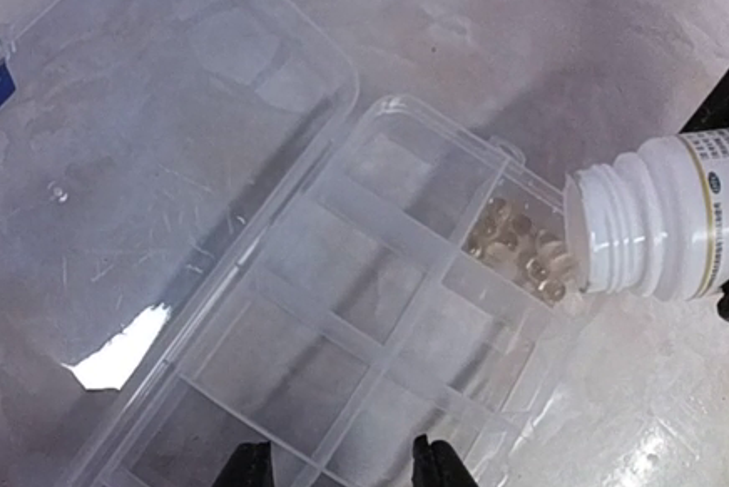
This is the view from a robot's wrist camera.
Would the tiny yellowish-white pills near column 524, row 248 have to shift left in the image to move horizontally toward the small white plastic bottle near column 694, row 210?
no

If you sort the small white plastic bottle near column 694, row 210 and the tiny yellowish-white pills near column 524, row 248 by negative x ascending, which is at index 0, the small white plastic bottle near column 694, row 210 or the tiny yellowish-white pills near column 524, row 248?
the small white plastic bottle

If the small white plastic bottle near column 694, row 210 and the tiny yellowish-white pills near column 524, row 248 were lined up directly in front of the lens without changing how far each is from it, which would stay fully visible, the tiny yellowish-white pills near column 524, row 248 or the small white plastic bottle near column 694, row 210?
the small white plastic bottle

